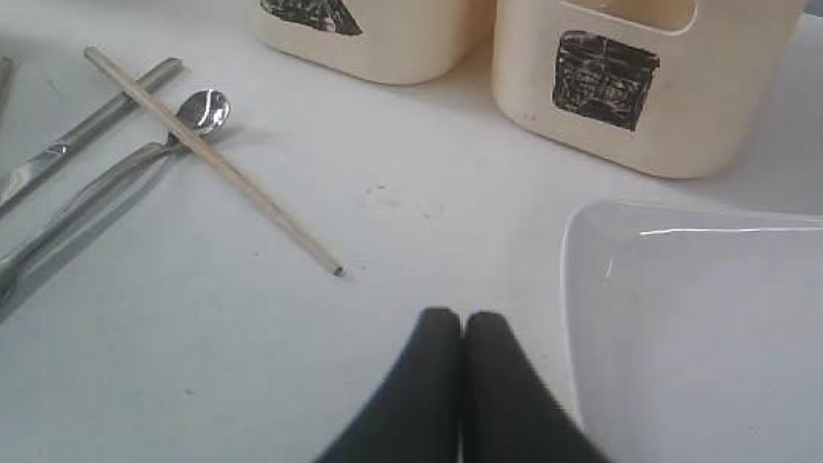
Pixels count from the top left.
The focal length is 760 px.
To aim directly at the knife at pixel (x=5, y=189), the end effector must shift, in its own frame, down.
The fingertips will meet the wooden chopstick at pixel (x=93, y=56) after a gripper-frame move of 23 cm left, 4 cm down and 37 cm forward.
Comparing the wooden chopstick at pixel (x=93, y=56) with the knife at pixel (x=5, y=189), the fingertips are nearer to the knife.
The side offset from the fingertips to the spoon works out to 14 cm left.
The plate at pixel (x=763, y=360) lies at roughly 33 cm from the camera.
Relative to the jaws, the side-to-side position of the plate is 13 cm right.
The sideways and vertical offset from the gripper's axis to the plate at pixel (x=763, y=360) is 13 cm right and 13 cm down.
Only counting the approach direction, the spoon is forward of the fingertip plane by 32 cm.
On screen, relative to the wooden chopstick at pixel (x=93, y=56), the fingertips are lower.
